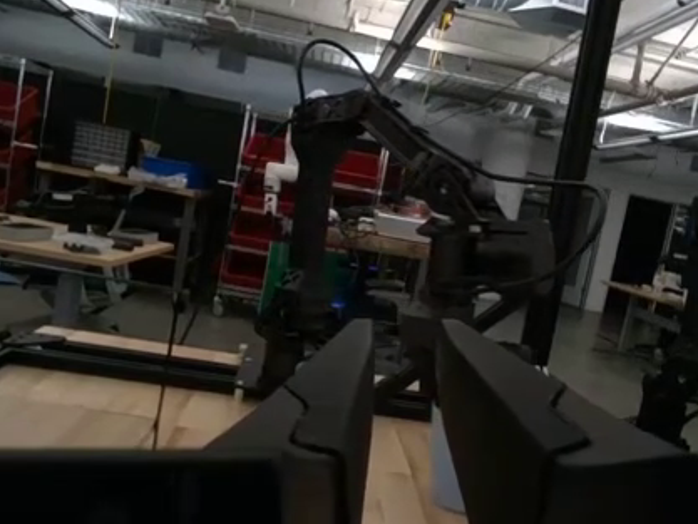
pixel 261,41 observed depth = 15.9 feet.
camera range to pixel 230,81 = 16.2 feet.
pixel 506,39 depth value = 14.8 feet.
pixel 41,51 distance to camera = 15.5 feet.
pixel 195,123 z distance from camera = 14.9 feet.
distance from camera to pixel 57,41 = 15.6 feet.
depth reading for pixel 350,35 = 15.2 feet.
